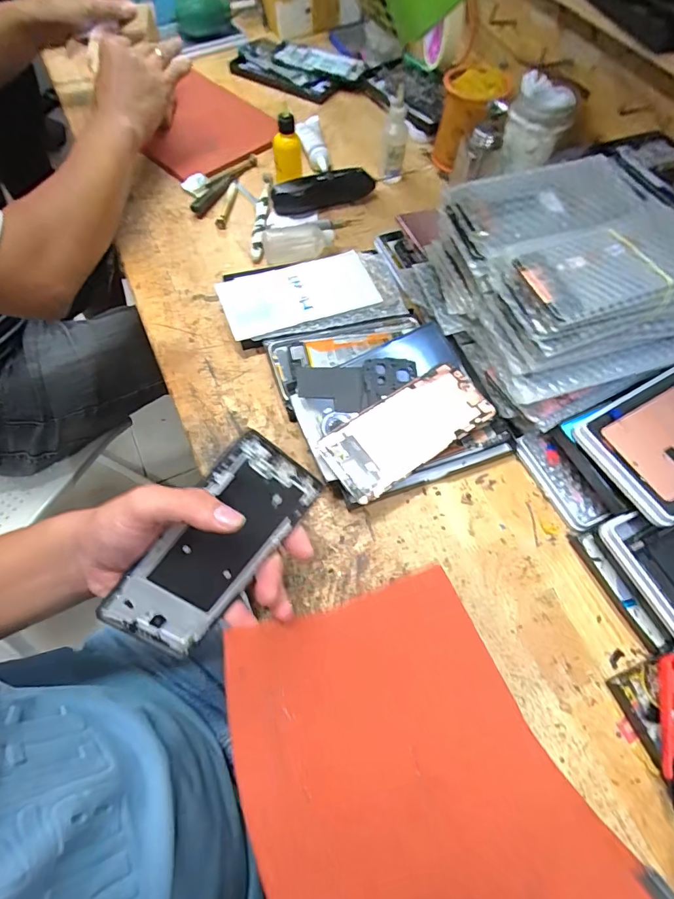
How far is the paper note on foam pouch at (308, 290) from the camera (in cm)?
48.9
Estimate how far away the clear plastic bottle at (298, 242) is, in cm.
54.5
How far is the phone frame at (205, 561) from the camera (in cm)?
30.2
